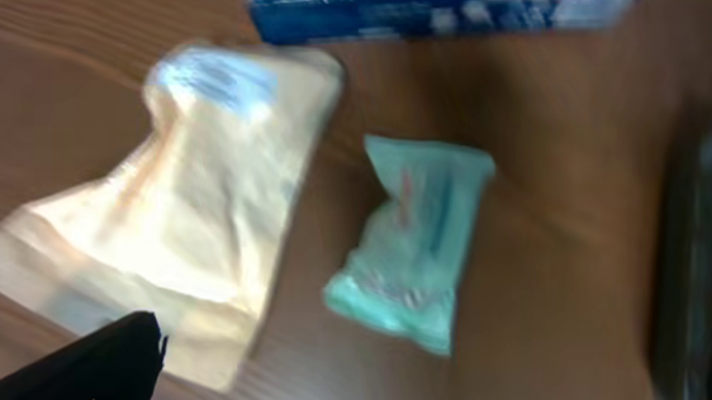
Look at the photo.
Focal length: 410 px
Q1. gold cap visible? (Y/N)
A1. N

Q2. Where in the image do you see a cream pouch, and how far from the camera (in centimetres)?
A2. 181,204, 24.7 centimeters

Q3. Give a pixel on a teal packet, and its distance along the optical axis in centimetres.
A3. 412,242, 23.6 centimeters

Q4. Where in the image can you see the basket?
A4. No basket visible

